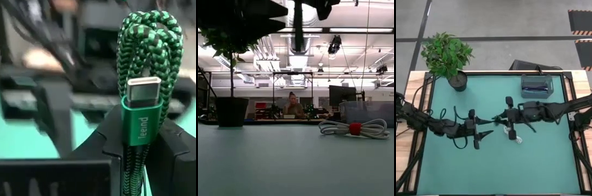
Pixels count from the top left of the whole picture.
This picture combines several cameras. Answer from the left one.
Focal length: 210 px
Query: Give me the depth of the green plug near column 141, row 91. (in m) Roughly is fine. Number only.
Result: 0.07
